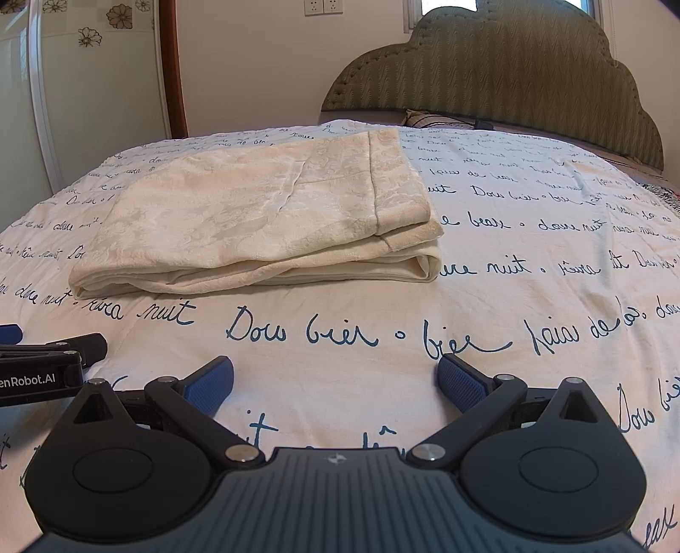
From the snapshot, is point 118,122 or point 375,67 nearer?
point 118,122

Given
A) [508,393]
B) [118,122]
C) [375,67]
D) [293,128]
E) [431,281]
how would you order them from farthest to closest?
[375,67] > [118,122] > [293,128] > [431,281] > [508,393]

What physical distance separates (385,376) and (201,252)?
11.6 centimetres

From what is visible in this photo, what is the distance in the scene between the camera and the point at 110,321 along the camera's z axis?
0.156 meters

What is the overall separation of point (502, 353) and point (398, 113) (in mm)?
1355

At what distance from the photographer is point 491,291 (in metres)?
0.168

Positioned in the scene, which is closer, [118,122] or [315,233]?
[315,233]

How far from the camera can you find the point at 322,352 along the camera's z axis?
0.459 ft

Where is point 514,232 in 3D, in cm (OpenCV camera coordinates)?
(13.7, -4.4, 22.2)

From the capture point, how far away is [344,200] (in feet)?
0.682

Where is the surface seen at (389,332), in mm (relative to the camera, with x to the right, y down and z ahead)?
(23, 21, 148)

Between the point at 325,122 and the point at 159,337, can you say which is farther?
the point at 325,122

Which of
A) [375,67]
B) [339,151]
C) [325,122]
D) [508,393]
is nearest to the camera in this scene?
[508,393]

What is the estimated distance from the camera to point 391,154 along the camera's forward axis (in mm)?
243

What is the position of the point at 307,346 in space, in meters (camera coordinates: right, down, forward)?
(-0.015, 0.027, 0.143)

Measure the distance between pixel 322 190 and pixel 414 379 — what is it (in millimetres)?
155

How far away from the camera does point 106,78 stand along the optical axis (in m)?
0.745

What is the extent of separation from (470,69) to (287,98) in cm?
82.2

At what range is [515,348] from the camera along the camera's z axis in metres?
0.134

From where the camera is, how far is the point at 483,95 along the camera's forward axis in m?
1.102

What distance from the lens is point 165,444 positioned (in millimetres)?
55

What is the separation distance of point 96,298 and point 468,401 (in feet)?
0.730

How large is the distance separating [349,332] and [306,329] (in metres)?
0.021
